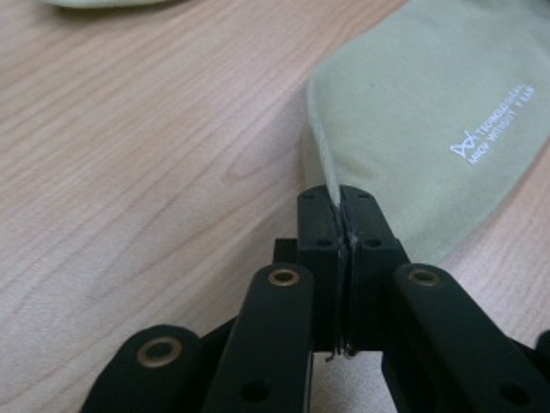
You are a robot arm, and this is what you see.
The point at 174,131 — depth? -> Approximately 12.3 cm
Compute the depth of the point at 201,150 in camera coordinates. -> Approximately 12.2 cm
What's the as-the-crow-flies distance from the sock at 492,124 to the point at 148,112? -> Approximately 11.5 cm
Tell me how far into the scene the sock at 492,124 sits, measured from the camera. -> Approximately 12.2 cm
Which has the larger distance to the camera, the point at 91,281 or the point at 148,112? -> The point at 148,112
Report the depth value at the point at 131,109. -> Approximately 12.5 cm
